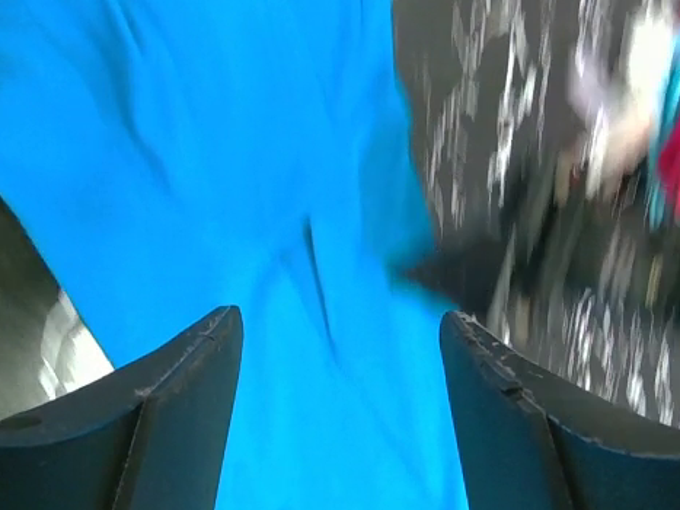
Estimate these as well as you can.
Can you tell if the spot at 377,18 is closer to the camera than the spot at 230,2? Answer yes or no.
No.
For the spot at 596,115 and the spot at 341,8, whose distance to the camera is larger? Reply in plain English.
From the camera's viewpoint, the farther of the spot at 596,115 and the spot at 341,8 is the spot at 596,115.
Range to the spot at 299,257? Reply in plain English.
The distance from the camera to the spot at 299,257 is 13.9in.
Between the spot at 596,115 and the spot at 341,8, what's the distance? Reply in plain English.
The distance from the spot at 596,115 to the spot at 341,8 is 11.6in.
Checking: how far is the spot at 291,137 from my camera right now? Reply in plain English.
The spot at 291,137 sits 13.5in from the camera.
